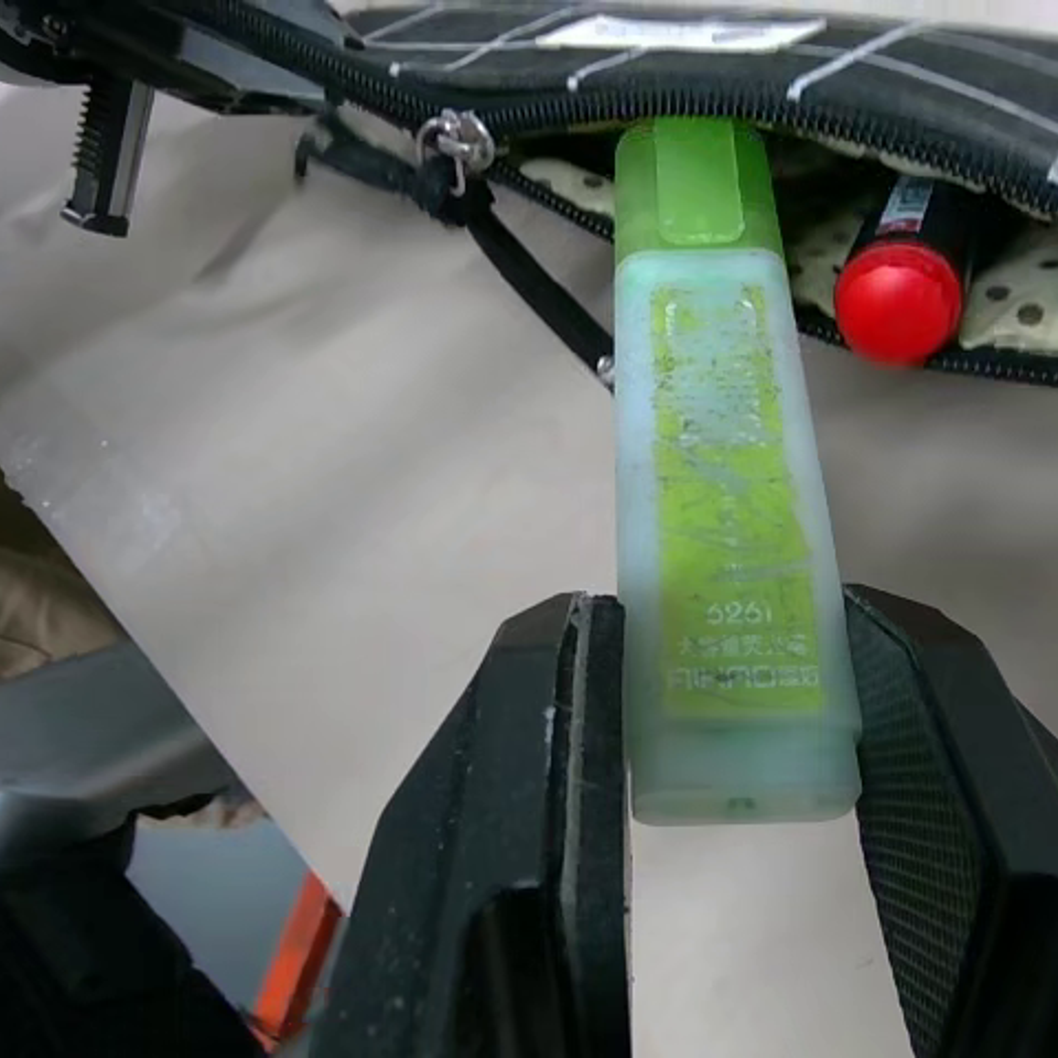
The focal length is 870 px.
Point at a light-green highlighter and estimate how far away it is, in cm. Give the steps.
Pixel: (717, 444)
Opposite edges: (616, 475), (819, 465)
Size in the image = sqrt((819 - 616)^2 + (475 - 465)^2) = 203 px
Physical size: about 2.4 cm
Depth = focal length * physical size / size in the image = 870 * 2.4 / 203 = 10.3 cm
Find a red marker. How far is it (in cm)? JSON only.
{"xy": [898, 298], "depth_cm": 12.6}
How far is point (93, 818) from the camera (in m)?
0.320
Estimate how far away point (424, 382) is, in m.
0.231
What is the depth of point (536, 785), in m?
0.062
